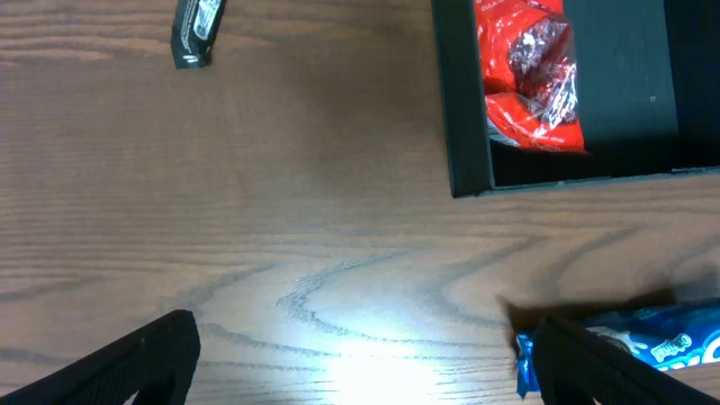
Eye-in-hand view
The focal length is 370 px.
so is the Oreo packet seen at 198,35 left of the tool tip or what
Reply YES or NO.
YES

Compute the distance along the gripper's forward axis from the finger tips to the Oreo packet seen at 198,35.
24.0 cm

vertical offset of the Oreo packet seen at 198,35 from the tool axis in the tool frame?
up 6.5 cm

